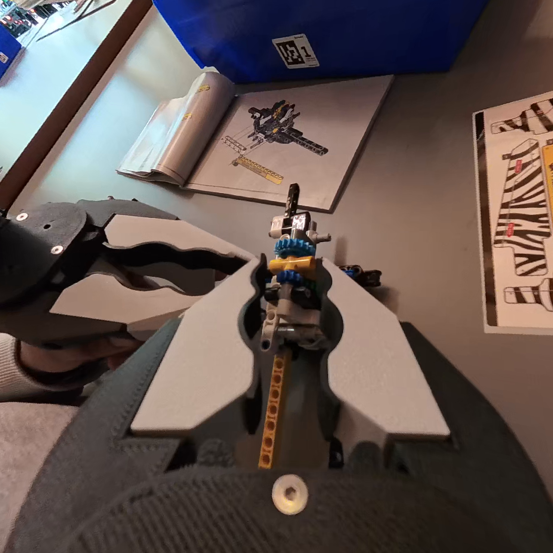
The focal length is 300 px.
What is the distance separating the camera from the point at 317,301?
0.152 metres

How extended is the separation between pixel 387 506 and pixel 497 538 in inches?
0.63

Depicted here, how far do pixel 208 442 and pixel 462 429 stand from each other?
0.174 ft

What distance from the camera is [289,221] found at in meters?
0.183

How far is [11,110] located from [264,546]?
134.5 centimetres

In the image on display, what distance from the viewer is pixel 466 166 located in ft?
0.598

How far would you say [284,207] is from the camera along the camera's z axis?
252mm

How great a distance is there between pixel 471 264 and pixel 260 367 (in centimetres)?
14.2

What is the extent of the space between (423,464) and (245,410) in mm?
39

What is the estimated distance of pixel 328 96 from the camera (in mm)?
274

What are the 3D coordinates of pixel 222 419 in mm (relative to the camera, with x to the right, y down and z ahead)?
(-12, 32, 66)

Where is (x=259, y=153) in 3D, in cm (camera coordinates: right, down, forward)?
(-1.4, -11.6, 29.3)

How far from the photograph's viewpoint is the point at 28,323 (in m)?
0.150

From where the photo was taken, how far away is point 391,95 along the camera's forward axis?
0.781ft

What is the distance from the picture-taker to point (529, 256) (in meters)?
0.145

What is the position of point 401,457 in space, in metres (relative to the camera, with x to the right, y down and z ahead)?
(0.026, 0.037, 0.058)

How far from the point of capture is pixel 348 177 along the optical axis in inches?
9.00
